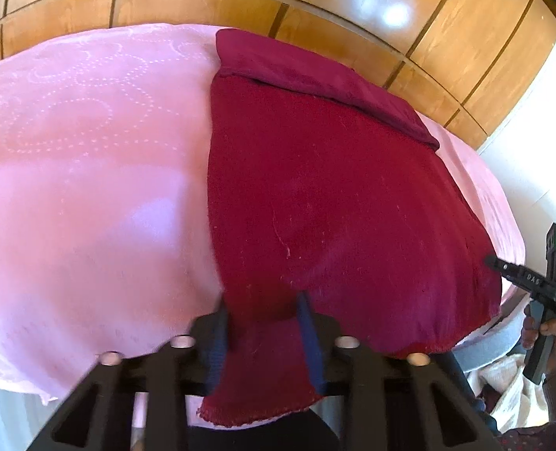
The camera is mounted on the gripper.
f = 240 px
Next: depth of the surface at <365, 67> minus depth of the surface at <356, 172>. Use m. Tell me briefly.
by 0.353m

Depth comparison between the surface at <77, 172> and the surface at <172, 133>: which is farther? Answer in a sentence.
The surface at <172, 133> is further.

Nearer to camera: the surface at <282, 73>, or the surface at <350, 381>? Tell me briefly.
The surface at <350, 381>, I think.

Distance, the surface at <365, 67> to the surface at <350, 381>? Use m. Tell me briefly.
Straight line: 0.744m.

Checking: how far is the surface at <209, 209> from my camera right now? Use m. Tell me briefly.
Maybe 0.134m.

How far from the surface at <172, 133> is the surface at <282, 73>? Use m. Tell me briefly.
Just about 0.172m.

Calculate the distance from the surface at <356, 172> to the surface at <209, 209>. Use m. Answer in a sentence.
My estimate is 0.134m.

